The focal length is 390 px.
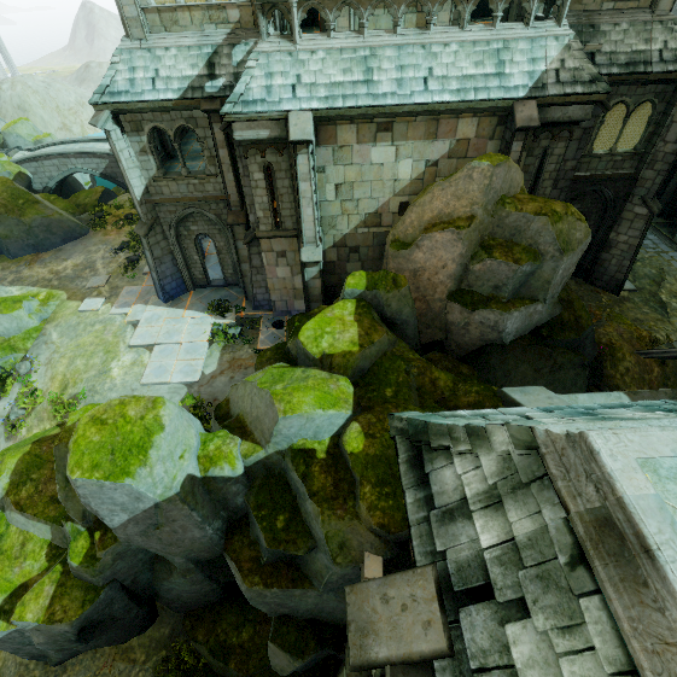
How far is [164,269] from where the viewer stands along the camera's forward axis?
17822mm

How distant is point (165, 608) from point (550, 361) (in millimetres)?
14791

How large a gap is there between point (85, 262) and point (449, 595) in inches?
1006

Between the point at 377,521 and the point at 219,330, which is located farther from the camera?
the point at 219,330

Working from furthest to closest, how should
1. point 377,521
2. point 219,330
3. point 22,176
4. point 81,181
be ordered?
point 81,181
point 22,176
point 219,330
point 377,521

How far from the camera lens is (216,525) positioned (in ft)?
30.2

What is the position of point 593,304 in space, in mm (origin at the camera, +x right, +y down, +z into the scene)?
(12096, -1601, 18513)

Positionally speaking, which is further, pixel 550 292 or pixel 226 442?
pixel 550 292

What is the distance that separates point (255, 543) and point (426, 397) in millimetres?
5655

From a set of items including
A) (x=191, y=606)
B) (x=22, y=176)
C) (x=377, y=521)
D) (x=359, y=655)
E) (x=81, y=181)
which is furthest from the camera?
(x=81, y=181)

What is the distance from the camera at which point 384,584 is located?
13.4ft

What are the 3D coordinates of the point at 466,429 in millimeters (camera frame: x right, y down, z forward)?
(1420, 1005, 4307)

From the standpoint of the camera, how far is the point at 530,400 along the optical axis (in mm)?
5674

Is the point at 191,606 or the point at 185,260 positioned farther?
the point at 185,260

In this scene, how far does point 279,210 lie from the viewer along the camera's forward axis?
14332mm

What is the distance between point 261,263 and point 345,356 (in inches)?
304

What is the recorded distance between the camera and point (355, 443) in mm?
8759

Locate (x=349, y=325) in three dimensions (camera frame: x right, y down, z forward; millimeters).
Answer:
(320, -387, 11341)

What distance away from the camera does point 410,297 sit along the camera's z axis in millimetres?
12125

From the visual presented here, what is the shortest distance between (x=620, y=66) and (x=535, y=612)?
692 inches

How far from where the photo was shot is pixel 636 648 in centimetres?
250

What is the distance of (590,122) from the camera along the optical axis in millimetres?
13173

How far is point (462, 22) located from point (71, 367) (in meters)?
19.2
